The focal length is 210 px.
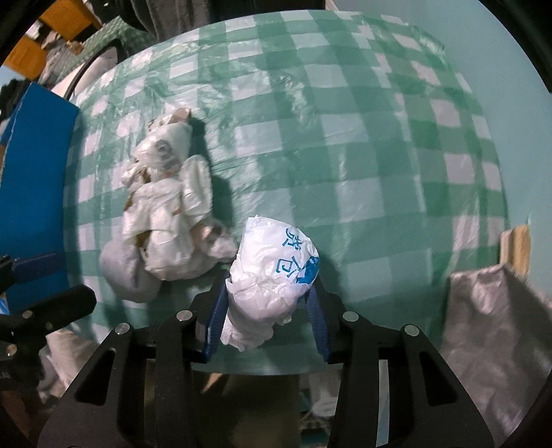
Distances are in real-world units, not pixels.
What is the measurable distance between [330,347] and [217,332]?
0.149 feet

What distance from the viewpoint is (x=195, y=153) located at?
16.7 cm

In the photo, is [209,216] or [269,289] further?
[209,216]

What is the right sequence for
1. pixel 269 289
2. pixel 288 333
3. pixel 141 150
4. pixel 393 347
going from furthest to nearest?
pixel 288 333 > pixel 141 150 > pixel 269 289 > pixel 393 347

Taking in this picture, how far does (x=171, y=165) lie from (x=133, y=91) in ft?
0.533

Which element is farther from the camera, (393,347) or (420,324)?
(420,324)

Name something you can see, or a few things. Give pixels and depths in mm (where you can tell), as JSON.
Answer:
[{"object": "silver foil-lined box", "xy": [496, 331]}, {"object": "grey cloth", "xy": [127, 272], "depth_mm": 123}]

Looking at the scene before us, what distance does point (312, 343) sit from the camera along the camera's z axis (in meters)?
0.146

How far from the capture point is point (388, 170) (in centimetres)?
14.5

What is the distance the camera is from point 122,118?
0.599 ft

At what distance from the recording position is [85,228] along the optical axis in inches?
7.15

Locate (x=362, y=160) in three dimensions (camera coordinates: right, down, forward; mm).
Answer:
(74, -49, 149)

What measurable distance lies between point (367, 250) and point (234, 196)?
0.354 feet

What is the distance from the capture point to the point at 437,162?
0.455 feet

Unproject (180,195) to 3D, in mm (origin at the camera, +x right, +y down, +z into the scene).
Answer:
(-56, -18, 130)

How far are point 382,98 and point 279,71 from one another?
0.099 m

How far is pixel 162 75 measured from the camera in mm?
180

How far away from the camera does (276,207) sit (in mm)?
156
